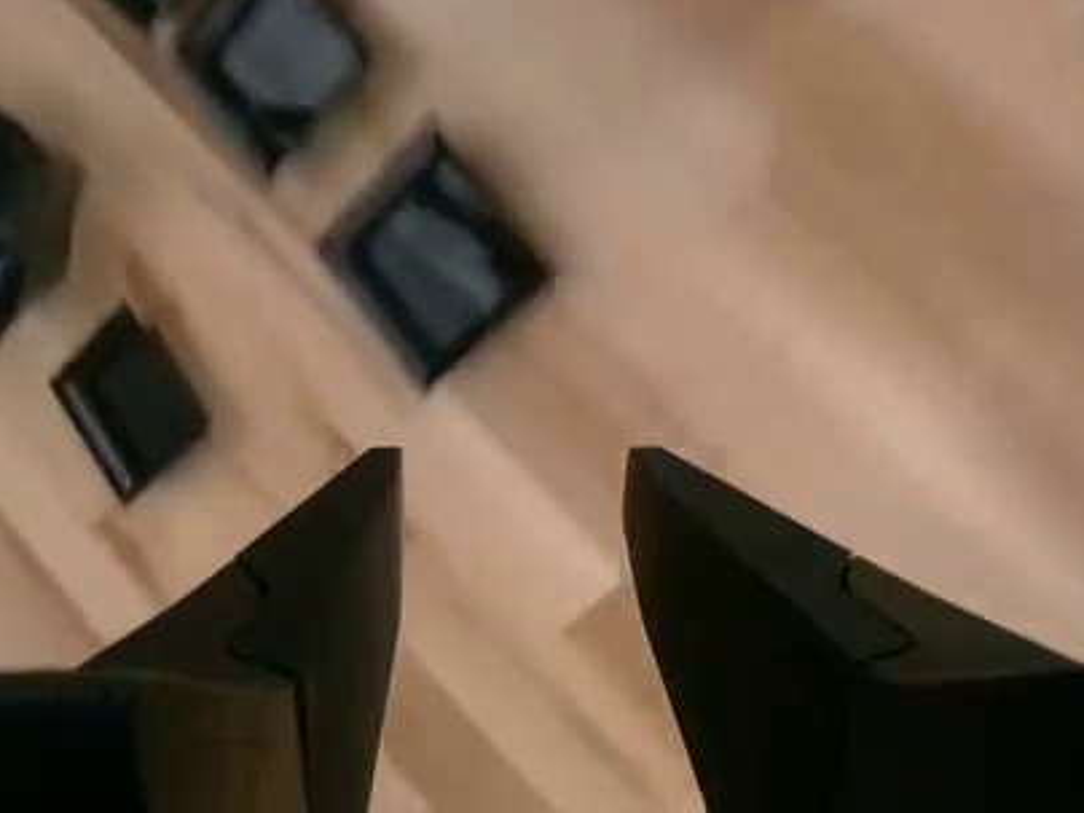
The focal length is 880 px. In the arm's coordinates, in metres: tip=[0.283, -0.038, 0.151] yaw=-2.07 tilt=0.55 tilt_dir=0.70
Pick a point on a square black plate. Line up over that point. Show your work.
Square black plate: at (436, 264)
Where the gripper would land: (765, 320)
Offset right in the picture ≈ -0.102 m
Offset up in the picture ≈ 0.012 m
Picture right, in the arm's axes = (cos(yaw), sin(yaw)) = (cos(-2.07), sin(-2.07)) = (-0.479, -0.878)
Picture up, in the arm's axes = (-sin(yaw), cos(yaw)) = (0.878, -0.479)
Move = offset right · picture right + offset up · picture up = -0.102 · (-0.479, -0.878) + 0.012 · (0.878, -0.479) = (0.059, 0.084) m
Target = tip + move = (0.283, -0.038) + (0.059, 0.084) = (0.342, 0.046) m
Length of the move = √(0.059² + 0.084²) = 0.103 m
Lined up to begin with (within 0.02 m)? 0.103 ≥ 0.02, so no
